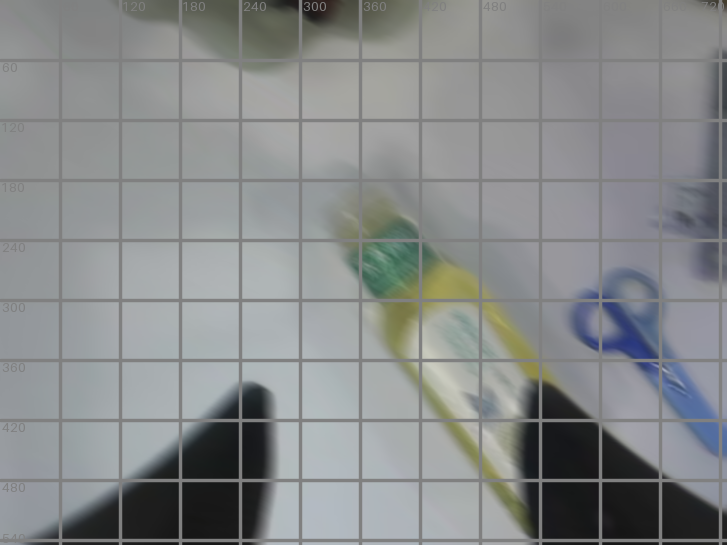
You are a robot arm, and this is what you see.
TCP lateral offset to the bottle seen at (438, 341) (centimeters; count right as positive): +2.3
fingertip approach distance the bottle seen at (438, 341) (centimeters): 15.6
